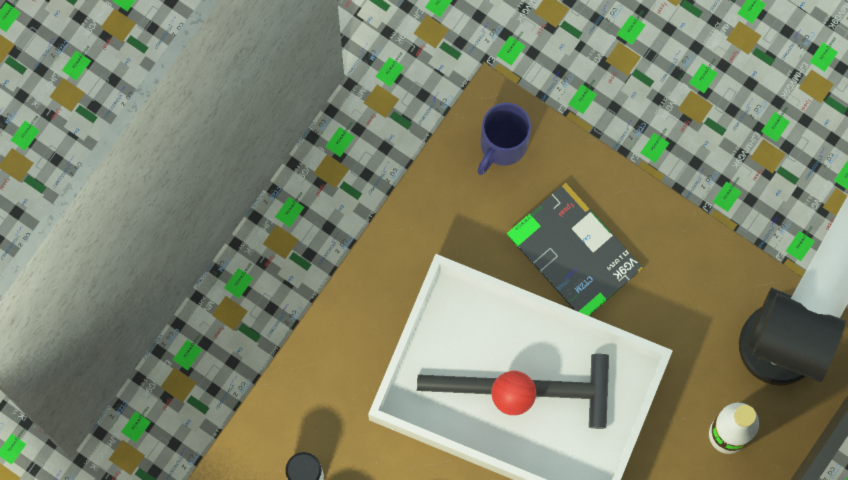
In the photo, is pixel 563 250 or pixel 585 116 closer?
pixel 563 250

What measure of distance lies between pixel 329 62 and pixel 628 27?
600 millimetres

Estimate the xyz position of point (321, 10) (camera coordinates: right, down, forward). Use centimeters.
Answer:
(-16.5, -37.0, 502.6)

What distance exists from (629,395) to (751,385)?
0.606 feet

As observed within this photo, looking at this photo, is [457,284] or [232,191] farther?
[232,191]

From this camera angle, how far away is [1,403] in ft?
18.16

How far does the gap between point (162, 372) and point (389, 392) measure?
95.8 centimetres

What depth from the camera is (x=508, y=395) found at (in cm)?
459.4

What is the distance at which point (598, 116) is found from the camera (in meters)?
5.63

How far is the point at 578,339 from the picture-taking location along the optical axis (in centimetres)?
469.7

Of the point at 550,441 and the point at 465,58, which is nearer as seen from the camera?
the point at 550,441

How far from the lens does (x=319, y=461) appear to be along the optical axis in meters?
4.54

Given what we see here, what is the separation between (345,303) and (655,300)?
46.8 centimetres

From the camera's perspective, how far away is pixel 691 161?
221.16 inches

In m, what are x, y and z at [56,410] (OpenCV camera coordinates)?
(-0.601, 0.279, 5.098)

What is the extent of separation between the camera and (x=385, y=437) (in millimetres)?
4672

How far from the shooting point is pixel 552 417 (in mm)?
4676
